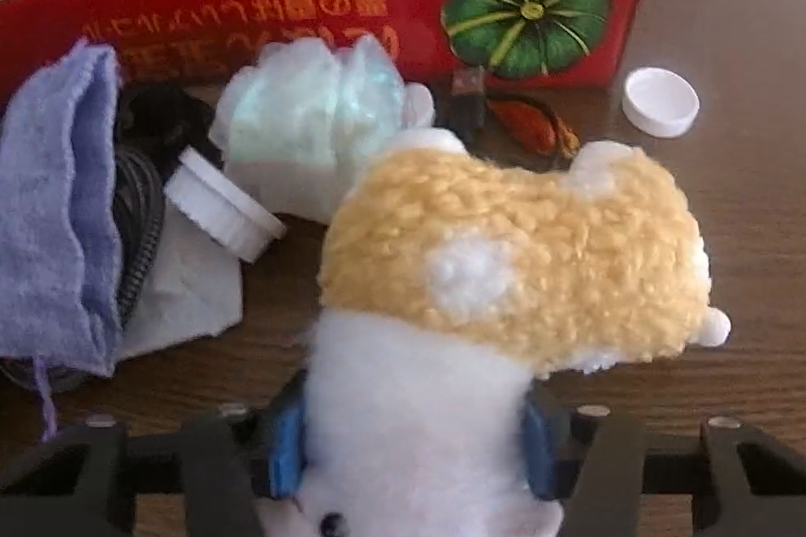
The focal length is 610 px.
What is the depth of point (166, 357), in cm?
18.4
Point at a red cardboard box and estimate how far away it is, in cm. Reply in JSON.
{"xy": [266, 11], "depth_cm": 19.9}
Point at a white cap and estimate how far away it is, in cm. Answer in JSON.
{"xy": [660, 101], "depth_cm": 21.6}
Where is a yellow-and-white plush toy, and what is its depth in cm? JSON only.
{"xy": [517, 255], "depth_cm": 11.7}
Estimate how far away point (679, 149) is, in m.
0.213
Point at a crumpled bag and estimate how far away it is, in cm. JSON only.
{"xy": [314, 117], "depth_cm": 16.3}
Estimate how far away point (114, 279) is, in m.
0.148
